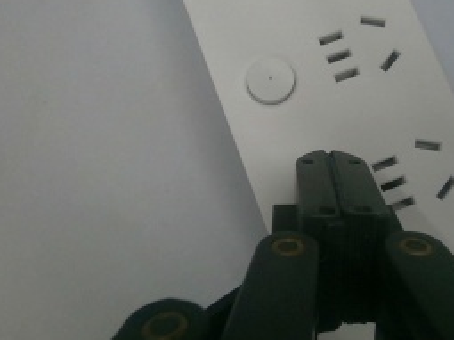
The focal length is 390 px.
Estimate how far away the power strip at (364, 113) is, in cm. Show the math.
True size ≈ 6.5 cm
Edges: (245, 167), (444, 79)
Apparent size = sqrt((444 - 245)^2 + (167 - 79)^2) = 218 px
Distance = focal length * true size / apparent size = 390 * 6.5 / 218 = 11.6 cm
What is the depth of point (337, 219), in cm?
7.3
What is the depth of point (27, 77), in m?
0.148
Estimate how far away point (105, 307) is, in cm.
13.5
